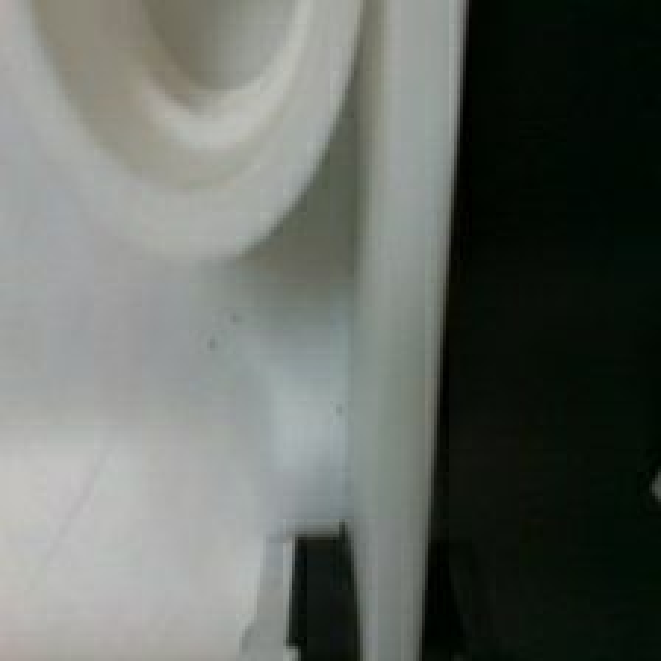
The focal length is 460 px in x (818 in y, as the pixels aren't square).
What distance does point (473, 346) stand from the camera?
8.9 centimetres

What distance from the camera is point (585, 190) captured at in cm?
8.3

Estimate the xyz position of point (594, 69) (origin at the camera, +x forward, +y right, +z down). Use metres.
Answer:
(0.079, 0.044, -0.024)

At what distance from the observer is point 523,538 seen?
9.9 centimetres

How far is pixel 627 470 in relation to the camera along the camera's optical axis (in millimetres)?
98

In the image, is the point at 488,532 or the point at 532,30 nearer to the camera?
the point at 532,30

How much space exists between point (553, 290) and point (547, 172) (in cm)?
1.3

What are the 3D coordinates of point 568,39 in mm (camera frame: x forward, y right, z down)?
(78, 39, -27)

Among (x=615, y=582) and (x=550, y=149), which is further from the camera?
(x=615, y=582)

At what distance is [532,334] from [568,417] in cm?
1.4

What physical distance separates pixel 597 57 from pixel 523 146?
0.014 meters

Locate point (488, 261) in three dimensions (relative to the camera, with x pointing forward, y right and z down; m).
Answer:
(0.085, 0.028, -0.007)

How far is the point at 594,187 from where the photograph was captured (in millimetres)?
84

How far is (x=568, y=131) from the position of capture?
8.1 centimetres

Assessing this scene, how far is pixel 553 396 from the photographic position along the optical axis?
9.2 centimetres

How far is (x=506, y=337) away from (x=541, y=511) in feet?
0.083

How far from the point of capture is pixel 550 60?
0.257 ft

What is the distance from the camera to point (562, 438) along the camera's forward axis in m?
0.095

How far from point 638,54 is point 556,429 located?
0.135 feet
